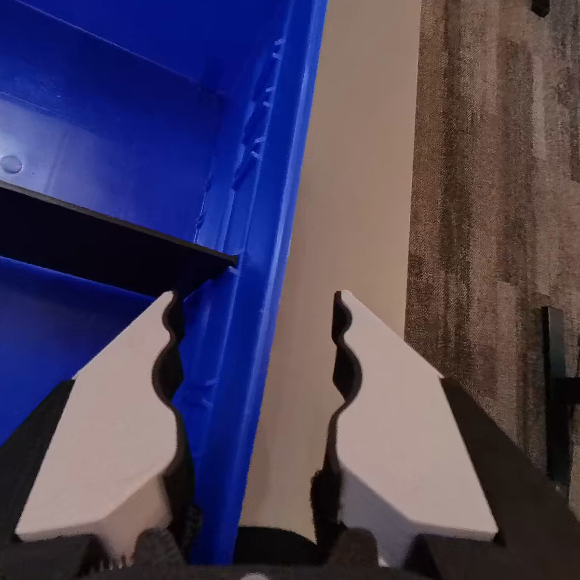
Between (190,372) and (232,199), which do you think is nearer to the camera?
(190,372)

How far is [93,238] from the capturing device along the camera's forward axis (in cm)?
13.8

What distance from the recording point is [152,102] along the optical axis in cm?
21.9

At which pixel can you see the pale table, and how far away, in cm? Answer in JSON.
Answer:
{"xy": [363, 168], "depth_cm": 27.6}

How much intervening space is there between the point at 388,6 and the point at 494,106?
1456 mm

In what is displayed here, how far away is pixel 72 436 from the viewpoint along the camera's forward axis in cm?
7.0

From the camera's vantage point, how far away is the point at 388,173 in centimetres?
28.4

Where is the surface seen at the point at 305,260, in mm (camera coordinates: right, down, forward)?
(8, -16, 240)

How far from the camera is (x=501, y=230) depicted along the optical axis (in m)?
1.403

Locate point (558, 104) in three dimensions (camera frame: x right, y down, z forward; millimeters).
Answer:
(1051, -717, 1720)

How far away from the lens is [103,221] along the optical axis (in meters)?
0.127

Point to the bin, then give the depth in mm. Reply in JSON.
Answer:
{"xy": [47, 42], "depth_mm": 203}

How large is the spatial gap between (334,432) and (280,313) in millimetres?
148

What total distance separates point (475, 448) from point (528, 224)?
162.4 cm

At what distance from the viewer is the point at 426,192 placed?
51.29 inches

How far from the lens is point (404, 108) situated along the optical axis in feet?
1.003

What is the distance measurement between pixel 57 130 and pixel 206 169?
76mm
